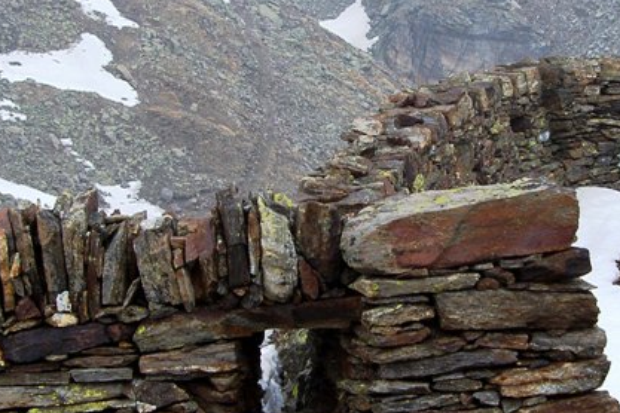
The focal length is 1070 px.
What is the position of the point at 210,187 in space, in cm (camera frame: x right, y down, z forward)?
(-303, -58, 3286)

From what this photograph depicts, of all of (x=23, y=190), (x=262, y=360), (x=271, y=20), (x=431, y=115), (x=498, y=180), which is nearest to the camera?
(x=262, y=360)

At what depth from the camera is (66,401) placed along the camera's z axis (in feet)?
20.9

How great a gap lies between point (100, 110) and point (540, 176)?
22.5m

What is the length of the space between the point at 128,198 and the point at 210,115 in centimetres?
716

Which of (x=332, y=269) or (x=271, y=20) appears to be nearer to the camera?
(x=332, y=269)

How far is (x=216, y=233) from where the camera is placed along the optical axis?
250 inches

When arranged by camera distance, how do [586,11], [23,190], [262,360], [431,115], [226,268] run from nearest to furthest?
[226,268] → [262,360] → [431,115] → [23,190] → [586,11]

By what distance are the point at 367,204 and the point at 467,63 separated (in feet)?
200

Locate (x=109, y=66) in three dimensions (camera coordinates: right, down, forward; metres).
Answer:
(-7.25, -5.11, 39.14)

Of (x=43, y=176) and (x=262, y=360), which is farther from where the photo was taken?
(x=43, y=176)

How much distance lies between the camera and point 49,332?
20.8 ft

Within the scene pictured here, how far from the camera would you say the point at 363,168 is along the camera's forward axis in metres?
8.83

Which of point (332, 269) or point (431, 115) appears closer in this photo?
point (332, 269)

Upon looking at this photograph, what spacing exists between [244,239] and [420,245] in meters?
1.05

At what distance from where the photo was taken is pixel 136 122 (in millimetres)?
35409

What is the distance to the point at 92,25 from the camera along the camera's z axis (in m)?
42.0

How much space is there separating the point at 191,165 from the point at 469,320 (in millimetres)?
27915

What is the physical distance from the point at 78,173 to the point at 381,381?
26.3 meters

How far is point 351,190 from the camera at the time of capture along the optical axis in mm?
7651

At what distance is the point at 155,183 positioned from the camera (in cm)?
3220

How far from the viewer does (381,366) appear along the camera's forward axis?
6.32 meters

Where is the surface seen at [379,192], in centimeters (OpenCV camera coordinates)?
(51, -10, 769)
